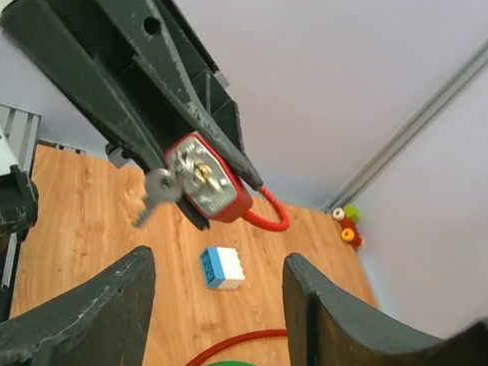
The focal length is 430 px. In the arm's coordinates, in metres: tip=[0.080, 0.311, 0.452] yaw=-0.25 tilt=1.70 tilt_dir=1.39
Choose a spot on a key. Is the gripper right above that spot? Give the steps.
Key: at (162, 187)
Spot straight below the gripper: below the picture
Offset right in the picture ≈ -0.021 m
Offset up in the picture ≈ 0.037 m
Picture right, in the arm's axes = (cos(yaw), sin(yaw)) = (cos(-0.25), sin(-0.25)) = (0.969, -0.247)
Picture up, in the arm's axes = (-sin(yaw), cos(yaw)) = (0.247, 0.969)
Move = offset right × picture right + offset up × picture up = -0.021 × (0.969, -0.247) + 0.037 × (0.247, 0.969) = (-0.011, 0.041) m
New position = tip + move = (0.080, 0.311) + (-0.011, 0.041) = (0.069, 0.352) m
Distance to move = √((-0.011)² + 0.041²) = 0.042 m
Lined up (within 0.02 m)? 0.042 ≥ 0.02, so no
